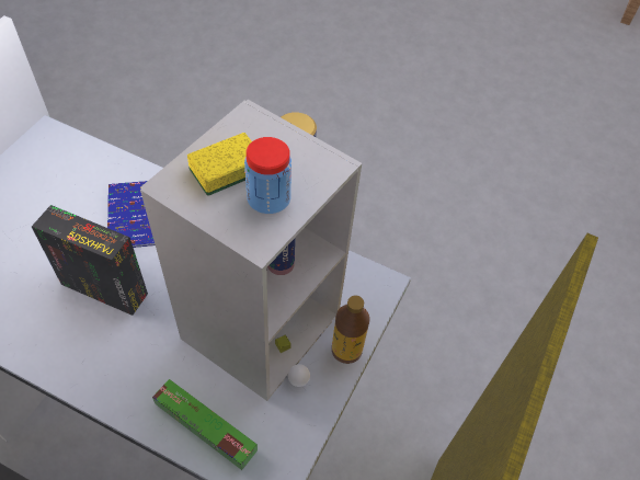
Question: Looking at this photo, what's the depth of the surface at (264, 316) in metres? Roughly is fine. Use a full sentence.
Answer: The photo places the surface at (264, 316) at a depth of 1.0m.

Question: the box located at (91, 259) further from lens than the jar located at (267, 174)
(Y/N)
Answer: Y.

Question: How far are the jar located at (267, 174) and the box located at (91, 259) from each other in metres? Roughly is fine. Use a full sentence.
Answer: The estimated distance from the box located at (91, 259) to the jar located at (267, 174) is 0.5m.

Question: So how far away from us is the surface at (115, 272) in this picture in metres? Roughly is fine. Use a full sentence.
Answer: Seen from the camera, the surface at (115, 272) lies at a depth of 1.2m.

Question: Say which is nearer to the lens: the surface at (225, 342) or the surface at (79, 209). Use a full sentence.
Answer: Looking at the surface at (225, 342) and the surface at (79, 209), what sits nearer the lens is the surface at (225, 342).

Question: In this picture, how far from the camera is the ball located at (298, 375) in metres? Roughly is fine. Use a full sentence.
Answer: By my estimate, the ball located at (298, 375) is 1.2m from the camera.

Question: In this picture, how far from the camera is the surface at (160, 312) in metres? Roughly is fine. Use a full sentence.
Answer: The camera sees the surface at (160, 312) at a depth of 1.3m.

